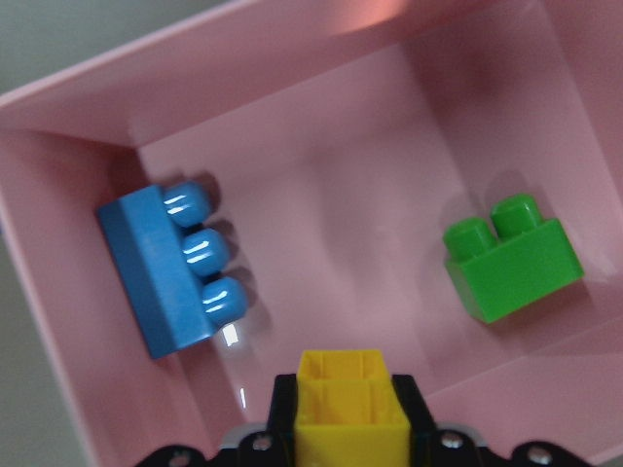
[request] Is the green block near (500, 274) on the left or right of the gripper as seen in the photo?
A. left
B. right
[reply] B.
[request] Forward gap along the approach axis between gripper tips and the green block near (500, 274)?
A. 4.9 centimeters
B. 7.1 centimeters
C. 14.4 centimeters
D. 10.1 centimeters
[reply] D.
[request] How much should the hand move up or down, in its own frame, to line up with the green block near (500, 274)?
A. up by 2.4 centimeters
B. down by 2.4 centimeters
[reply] A.
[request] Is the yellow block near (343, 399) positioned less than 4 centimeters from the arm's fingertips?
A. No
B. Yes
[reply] B.
